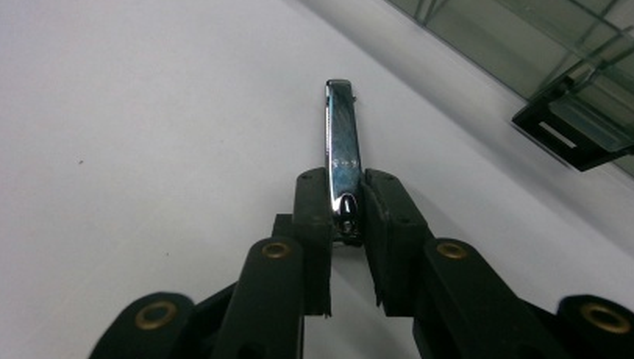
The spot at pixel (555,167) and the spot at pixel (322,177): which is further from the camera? The spot at pixel (555,167).
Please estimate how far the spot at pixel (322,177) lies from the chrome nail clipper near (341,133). 1.5 centimetres.
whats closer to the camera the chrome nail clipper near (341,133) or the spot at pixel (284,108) The chrome nail clipper near (341,133).
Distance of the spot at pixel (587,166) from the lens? 10.2 centimetres.
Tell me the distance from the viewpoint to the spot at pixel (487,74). 11.9 centimetres.
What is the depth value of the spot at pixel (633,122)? 8.3 centimetres.
